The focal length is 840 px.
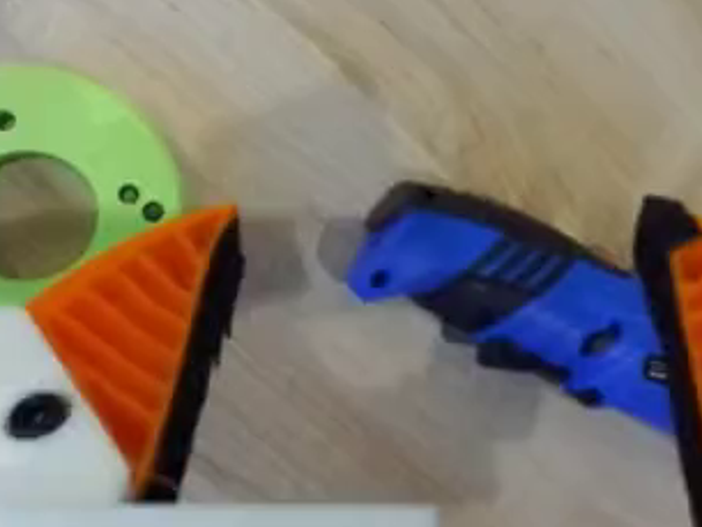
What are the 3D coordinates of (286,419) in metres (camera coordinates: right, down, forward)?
(-0.021, 0.053, 0.297)

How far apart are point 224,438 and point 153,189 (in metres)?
0.088

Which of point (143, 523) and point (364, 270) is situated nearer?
point (143, 523)

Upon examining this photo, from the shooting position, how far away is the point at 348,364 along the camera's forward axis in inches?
11.96

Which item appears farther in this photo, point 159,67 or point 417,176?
point 417,176

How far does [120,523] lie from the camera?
0.128 meters

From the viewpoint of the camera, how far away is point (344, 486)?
0.305m

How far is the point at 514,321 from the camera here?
28.6 cm

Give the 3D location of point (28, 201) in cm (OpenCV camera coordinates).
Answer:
(-9.7, -1.9, 26.4)

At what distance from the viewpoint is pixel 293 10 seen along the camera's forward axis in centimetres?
29.2

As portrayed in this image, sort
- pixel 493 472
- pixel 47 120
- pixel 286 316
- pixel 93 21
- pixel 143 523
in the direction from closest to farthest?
pixel 143 523 < pixel 47 120 < pixel 93 21 < pixel 286 316 < pixel 493 472

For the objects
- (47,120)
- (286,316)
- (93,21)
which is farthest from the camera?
(286,316)

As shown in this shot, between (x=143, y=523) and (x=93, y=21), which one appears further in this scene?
(x=93, y=21)

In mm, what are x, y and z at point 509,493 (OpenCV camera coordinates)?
(61, 88, 327)

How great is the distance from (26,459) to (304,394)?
0.161 metres

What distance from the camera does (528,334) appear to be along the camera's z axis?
0.947 ft

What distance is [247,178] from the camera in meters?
0.290

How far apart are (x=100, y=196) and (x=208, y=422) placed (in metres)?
0.084

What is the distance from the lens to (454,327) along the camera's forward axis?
29.4 cm

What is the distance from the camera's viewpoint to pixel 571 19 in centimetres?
33.0

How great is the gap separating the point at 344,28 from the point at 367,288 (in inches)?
3.77

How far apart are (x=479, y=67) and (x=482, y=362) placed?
0.367ft

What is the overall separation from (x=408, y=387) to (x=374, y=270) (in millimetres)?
58
